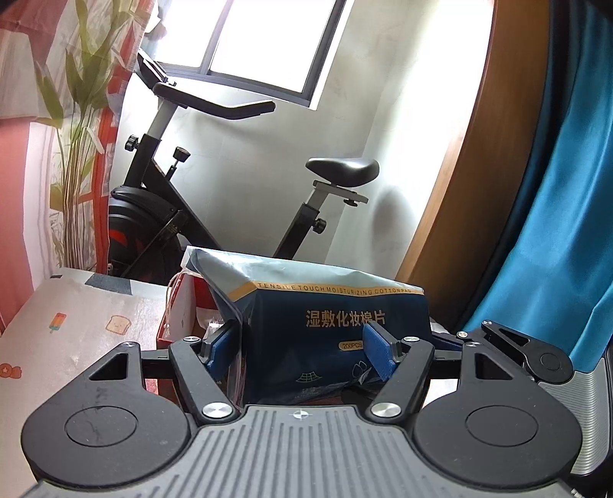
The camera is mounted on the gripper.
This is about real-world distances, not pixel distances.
**Question:** Say how far the point at (404, 27) is from the point at (285, 53).
**Answer:** 58.0cm

**Question:** Need depth of the point at (285, 53) from the camera.
**Answer:** 107.4cm

**Question:** Say the depth of the point at (496, 105).
**Answer:** 57.9cm

**Question:** From where this photo was taken, how far away is the point at (184, 241)?
**Answer:** 95.3cm

**Question:** Out of the point at (444, 194) and the point at (403, 140), which is closer in?
**Answer:** the point at (444, 194)

**Question:** Looking at this photo, what's the depth of the point at (225, 174)?
**Answer:** 111.8cm

